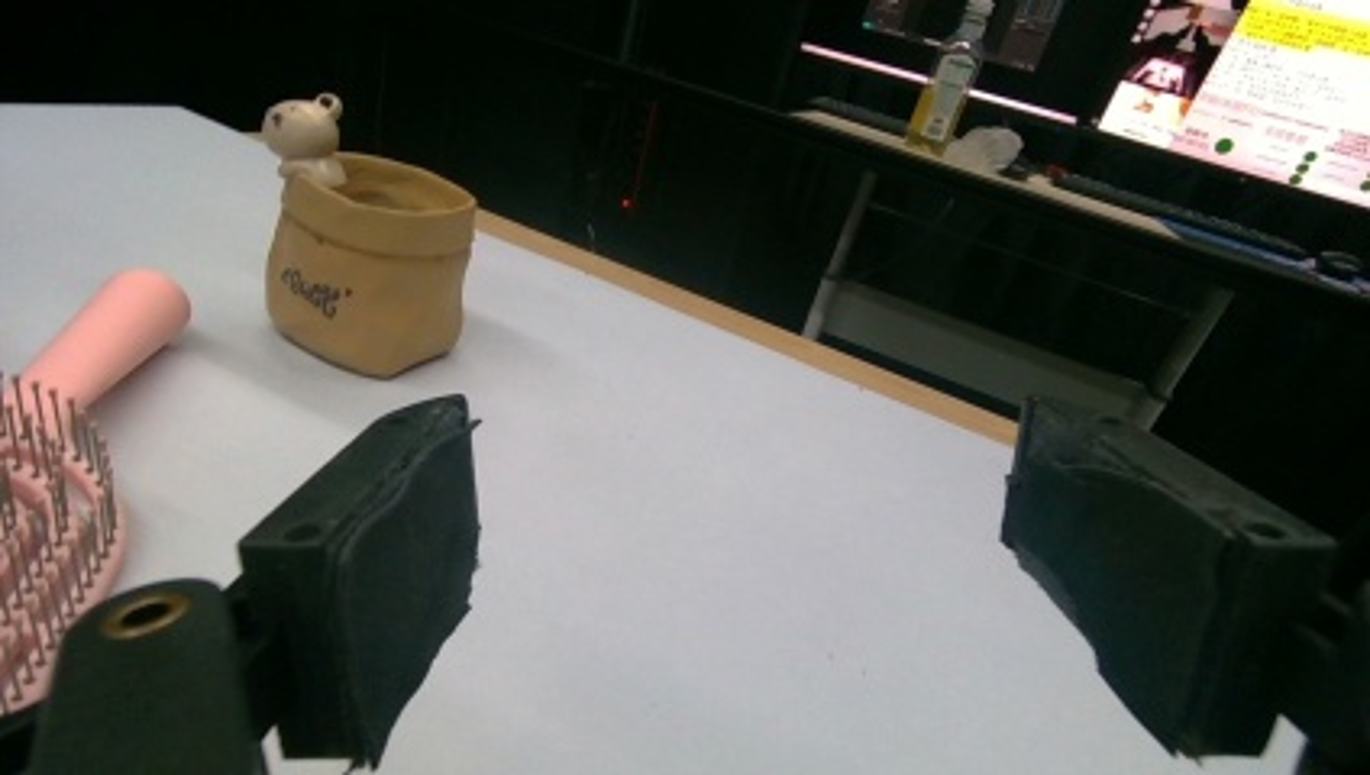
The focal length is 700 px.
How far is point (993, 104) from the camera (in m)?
1.446
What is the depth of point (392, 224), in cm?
27.3
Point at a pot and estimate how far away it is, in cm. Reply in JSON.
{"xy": [363, 256], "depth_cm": 27.8}
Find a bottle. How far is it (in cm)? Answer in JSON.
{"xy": [941, 88], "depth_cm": 118.0}
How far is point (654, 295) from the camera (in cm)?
53.9
